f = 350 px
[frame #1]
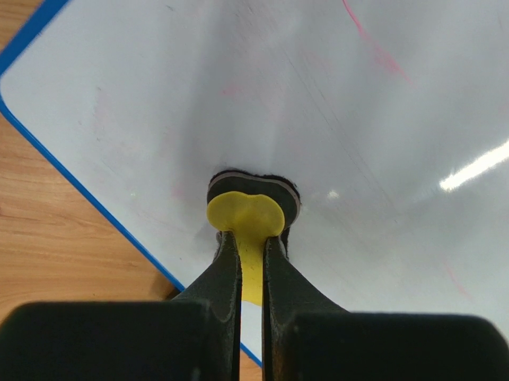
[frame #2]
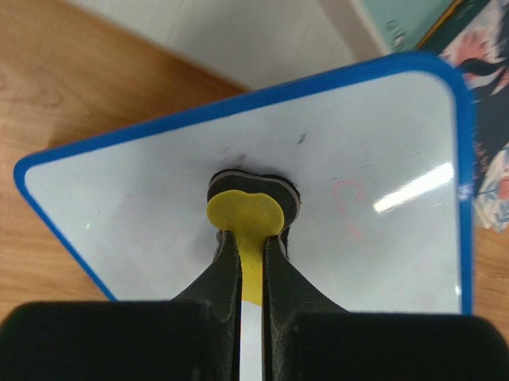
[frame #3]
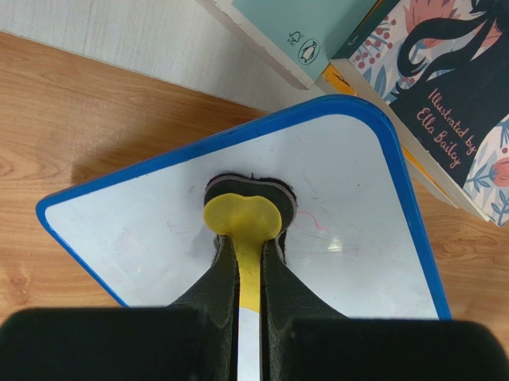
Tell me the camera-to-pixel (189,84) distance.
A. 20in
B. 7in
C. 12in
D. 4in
B
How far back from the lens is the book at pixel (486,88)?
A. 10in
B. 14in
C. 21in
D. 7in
D
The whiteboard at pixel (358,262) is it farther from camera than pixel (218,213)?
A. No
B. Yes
B
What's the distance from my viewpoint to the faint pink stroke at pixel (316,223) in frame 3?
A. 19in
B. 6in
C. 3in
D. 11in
B
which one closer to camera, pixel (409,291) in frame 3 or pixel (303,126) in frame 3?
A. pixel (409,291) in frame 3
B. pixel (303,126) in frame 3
B
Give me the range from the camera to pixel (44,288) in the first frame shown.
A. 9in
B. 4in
A
